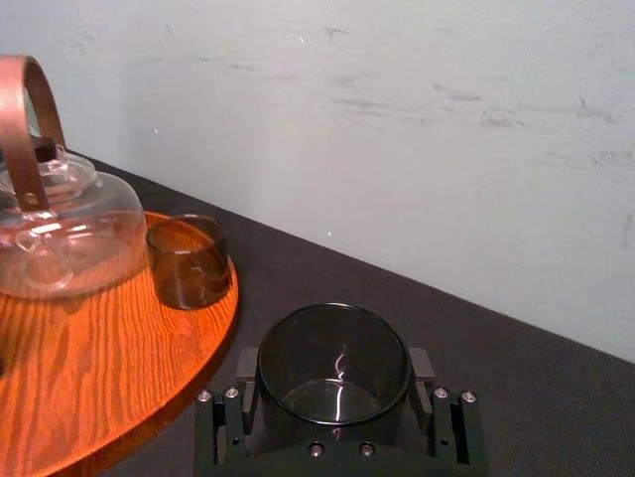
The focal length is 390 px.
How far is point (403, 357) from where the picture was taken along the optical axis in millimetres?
174

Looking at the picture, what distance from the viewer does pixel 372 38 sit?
344 mm

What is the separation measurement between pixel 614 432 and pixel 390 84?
0.314 metres

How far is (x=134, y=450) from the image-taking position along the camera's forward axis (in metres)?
0.224

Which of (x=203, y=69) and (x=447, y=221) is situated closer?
(x=447, y=221)

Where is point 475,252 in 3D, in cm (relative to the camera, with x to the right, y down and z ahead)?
(14.7, 0.8, 36.6)

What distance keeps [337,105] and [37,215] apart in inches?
10.87

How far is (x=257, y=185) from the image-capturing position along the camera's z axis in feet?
1.586

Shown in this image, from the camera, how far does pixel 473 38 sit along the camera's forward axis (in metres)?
0.304

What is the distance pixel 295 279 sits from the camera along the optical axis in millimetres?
387

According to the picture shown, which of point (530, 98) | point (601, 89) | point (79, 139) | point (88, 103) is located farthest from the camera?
point (79, 139)

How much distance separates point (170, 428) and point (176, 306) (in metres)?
0.113

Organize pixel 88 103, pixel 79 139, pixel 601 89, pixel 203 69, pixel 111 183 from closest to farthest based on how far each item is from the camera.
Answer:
pixel 601 89 < pixel 111 183 < pixel 203 69 < pixel 88 103 < pixel 79 139

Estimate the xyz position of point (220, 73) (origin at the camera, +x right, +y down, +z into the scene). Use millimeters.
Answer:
(-114, -198, 449)

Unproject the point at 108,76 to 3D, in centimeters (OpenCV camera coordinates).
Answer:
(-30.6, -24.4, 56.1)

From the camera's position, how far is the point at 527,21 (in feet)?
0.925

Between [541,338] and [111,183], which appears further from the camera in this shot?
[111,183]

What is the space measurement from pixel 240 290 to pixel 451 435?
258 mm

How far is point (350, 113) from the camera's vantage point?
1.255 ft

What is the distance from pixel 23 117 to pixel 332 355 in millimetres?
261

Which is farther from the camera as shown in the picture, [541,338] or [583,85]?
[541,338]

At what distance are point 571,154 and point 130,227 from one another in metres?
0.372

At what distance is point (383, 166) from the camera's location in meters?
0.384
